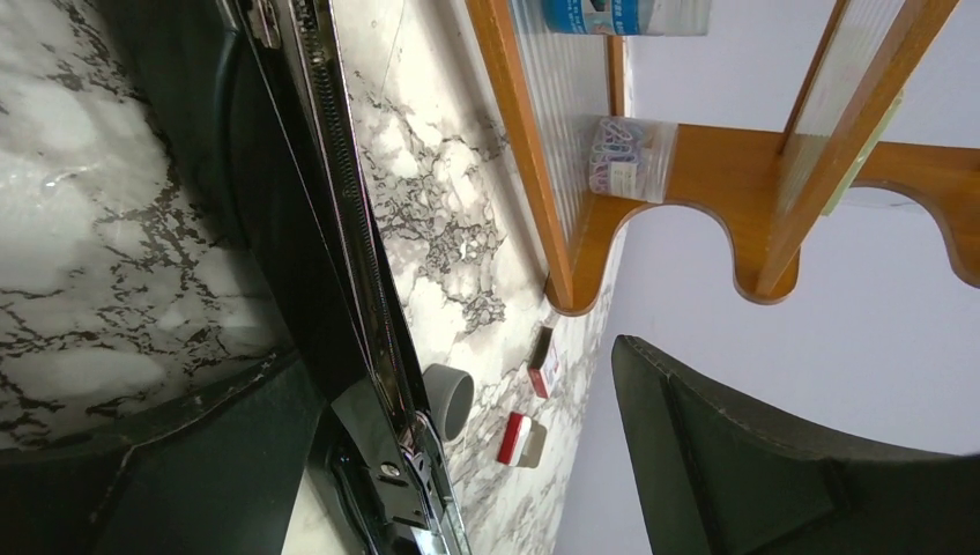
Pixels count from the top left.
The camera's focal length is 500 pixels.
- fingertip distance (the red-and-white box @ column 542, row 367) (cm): 25.7
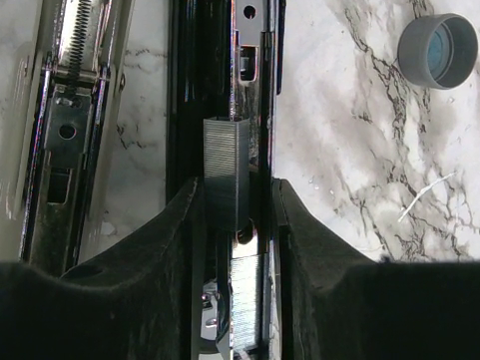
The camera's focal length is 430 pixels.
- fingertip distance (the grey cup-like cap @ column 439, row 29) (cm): 12.2
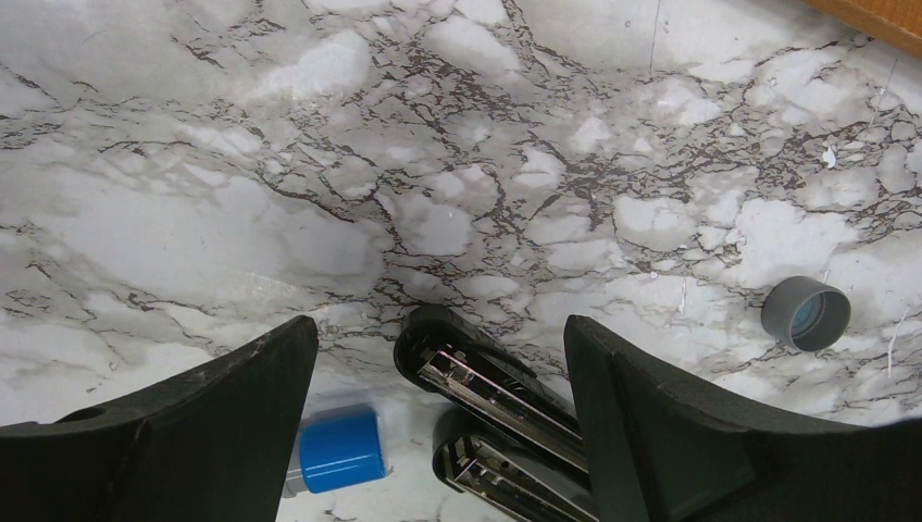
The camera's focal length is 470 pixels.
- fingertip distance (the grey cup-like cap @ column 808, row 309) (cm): 18.7
